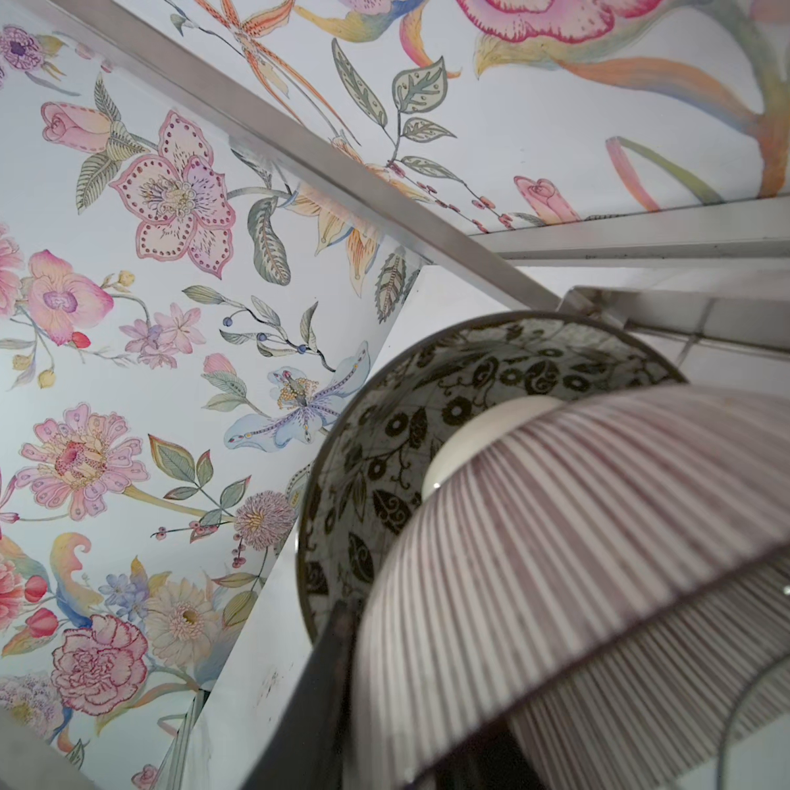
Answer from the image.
how much do i slide the jaws over and up or down so they're lined up on the black-and-white floral bowl near x=388, y=438
Answer: left 0.2 centimeters; up 1.1 centimeters
how far in front of the tool tip is the black-and-white floral bowl near x=388, y=438, along the approach
A) 5.4 centimeters B) 3.2 centimeters
Answer: A)
